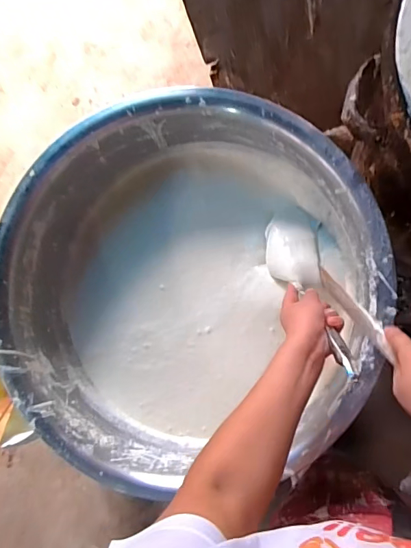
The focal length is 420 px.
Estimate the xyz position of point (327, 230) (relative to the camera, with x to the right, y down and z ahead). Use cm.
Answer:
(19.1, -6.7, 65.7)

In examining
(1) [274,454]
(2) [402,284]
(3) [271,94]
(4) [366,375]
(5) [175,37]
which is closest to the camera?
(1) [274,454]

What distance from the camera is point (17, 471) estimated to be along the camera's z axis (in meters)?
1.519

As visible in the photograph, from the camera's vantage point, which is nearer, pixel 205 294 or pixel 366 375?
pixel 366 375

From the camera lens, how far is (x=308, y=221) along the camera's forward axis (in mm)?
680

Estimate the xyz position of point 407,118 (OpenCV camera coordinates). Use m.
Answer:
(0.220, -0.168, 0.461)

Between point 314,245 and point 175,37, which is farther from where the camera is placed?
point 175,37

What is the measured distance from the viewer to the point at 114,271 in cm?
75.9

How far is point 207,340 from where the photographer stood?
0.677 metres

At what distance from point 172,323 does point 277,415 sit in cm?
30.7

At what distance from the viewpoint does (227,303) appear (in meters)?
0.679

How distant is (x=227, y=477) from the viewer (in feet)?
1.260

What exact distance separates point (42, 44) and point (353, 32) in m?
1.175

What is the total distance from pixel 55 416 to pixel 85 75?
138.0 centimetres

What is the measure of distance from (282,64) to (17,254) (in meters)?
0.762

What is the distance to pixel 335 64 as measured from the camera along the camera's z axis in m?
1.067

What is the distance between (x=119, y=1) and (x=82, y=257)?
1.265 metres

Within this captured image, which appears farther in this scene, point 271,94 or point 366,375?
point 271,94

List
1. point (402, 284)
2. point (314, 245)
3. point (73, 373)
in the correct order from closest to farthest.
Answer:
point (314, 245), point (73, 373), point (402, 284)

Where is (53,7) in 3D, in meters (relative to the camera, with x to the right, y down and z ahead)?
(-0.542, -0.953, 1.629)

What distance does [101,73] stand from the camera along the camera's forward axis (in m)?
1.605

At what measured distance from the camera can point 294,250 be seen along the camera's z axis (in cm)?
63.8

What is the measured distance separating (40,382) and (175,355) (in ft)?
0.675
